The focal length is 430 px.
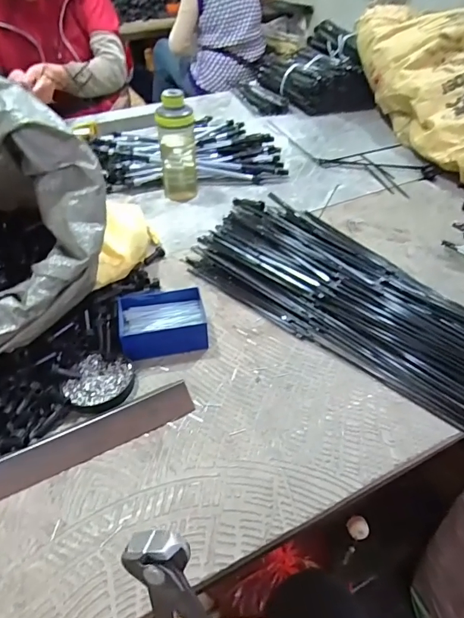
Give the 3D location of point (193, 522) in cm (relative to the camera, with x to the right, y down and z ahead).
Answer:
(-3.6, 19.7, 39.3)

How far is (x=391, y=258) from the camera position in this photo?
0.72 meters

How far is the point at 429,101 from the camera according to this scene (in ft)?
3.34

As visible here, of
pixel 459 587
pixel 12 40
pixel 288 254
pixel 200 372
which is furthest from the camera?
pixel 12 40

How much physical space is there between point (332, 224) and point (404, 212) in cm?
16.4

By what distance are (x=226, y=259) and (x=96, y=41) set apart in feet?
3.64

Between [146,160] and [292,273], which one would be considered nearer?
[292,273]

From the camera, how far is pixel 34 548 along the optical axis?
0.38m

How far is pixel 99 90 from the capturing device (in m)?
1.33

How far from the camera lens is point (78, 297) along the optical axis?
52.8 centimetres

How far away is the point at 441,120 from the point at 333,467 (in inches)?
35.31

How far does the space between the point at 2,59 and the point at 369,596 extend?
6.039 feet

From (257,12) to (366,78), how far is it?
147.0cm

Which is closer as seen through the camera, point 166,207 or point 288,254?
point 288,254

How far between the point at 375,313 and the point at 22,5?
1487 millimetres

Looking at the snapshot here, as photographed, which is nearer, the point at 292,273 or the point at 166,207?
the point at 292,273

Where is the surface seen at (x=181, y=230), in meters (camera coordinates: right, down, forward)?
(-0.097, -0.150, 0.818)

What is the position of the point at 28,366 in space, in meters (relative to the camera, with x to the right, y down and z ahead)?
(-0.241, 0.068, 0.503)

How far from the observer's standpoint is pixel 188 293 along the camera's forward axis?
0.58 m

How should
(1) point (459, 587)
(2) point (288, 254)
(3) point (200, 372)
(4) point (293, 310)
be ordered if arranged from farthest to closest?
(1) point (459, 587)
(2) point (288, 254)
(4) point (293, 310)
(3) point (200, 372)

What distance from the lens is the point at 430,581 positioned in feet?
3.10

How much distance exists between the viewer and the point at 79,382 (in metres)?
0.51

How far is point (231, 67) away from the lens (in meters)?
2.36
